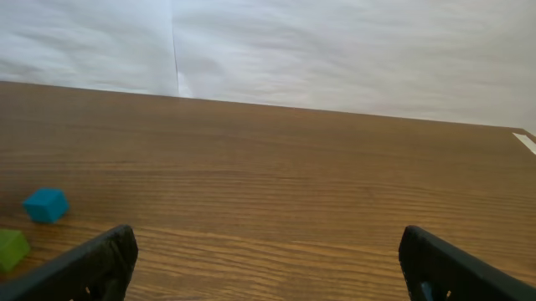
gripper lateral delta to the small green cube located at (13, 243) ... left: 9.4 inches
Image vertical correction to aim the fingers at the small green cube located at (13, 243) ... down
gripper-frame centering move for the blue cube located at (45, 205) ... left: 9.6 inches, down: 4.6 inches
